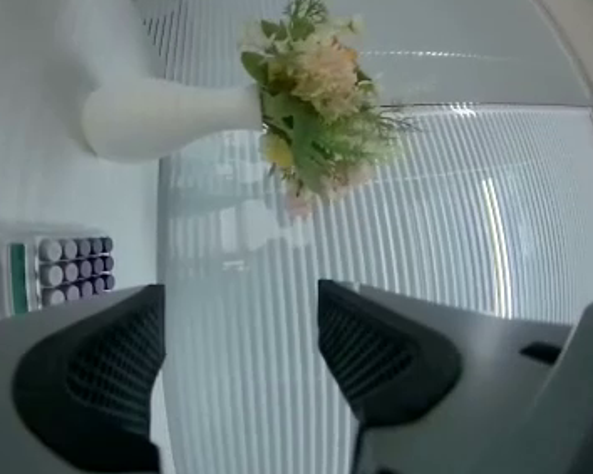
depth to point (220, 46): 0.458 meters.
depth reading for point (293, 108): 0.188 meters.
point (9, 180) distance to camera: 0.119 meters.
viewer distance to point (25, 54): 0.099 meters.
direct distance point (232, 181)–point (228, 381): 0.384 meters.
